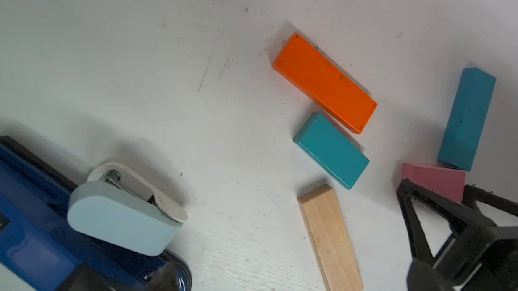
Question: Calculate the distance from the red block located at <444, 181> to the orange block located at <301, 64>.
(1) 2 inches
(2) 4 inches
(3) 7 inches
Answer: 3

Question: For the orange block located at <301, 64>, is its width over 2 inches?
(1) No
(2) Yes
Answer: 1

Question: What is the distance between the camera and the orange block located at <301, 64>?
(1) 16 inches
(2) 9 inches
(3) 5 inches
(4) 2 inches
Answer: 2

